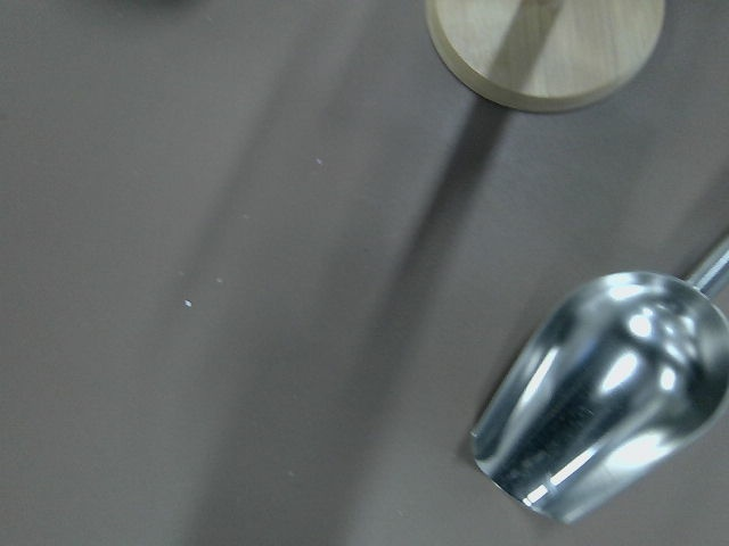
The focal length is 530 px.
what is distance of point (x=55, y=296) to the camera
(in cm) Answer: The depth of point (x=55, y=296) is 32.7 centimeters.
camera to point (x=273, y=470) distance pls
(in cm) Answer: Relative to the camera, point (x=273, y=470) sits at a depth of 31.2 centimeters.
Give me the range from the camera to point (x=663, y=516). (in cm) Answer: In camera coordinates, point (x=663, y=516) has a depth of 30.4 centimeters.
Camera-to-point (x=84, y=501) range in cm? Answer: The camera sees point (x=84, y=501) at a depth of 31.1 centimeters.
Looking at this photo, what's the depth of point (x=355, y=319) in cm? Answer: Measured from the camera, point (x=355, y=319) is 32.2 centimeters away.
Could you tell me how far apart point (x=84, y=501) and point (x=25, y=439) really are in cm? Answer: The actual distance between point (x=84, y=501) and point (x=25, y=439) is close to 5.2 centimeters.
